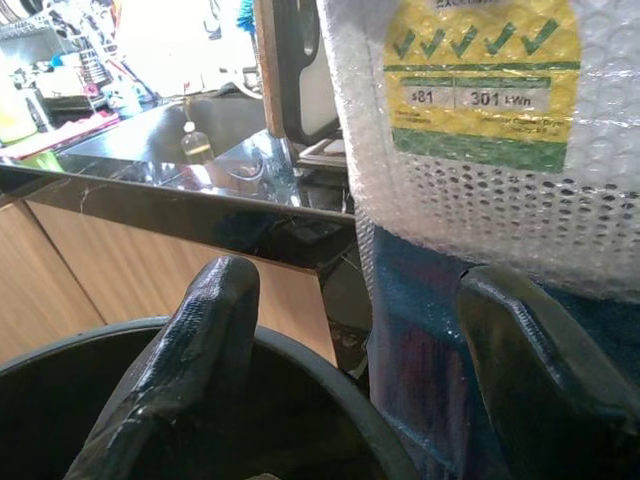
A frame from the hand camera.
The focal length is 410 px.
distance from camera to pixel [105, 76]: 1159 mm
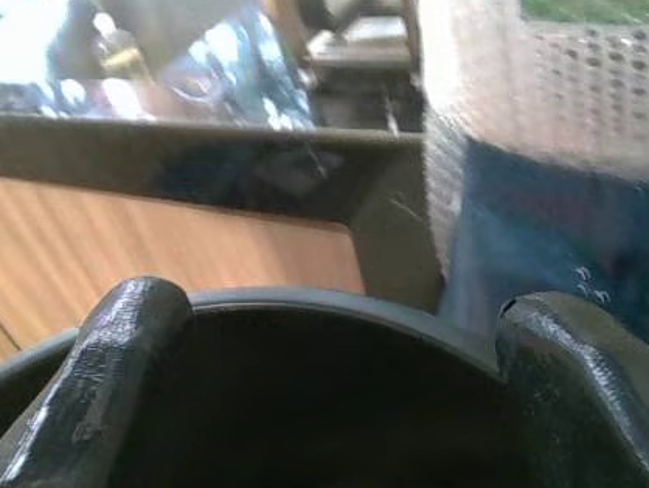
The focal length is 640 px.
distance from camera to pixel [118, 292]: 92 mm
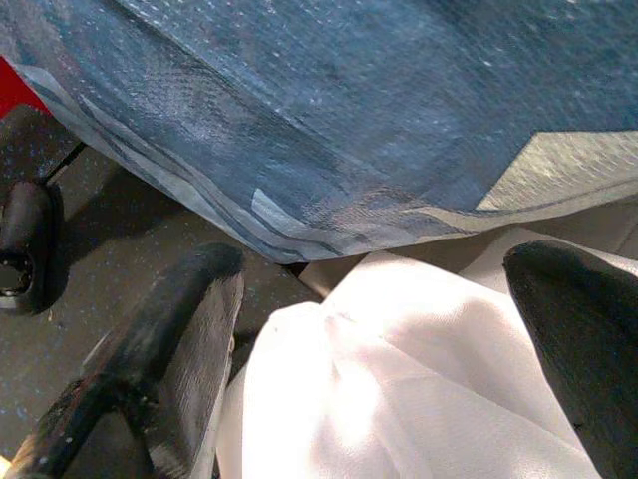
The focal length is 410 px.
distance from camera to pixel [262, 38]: 126 mm
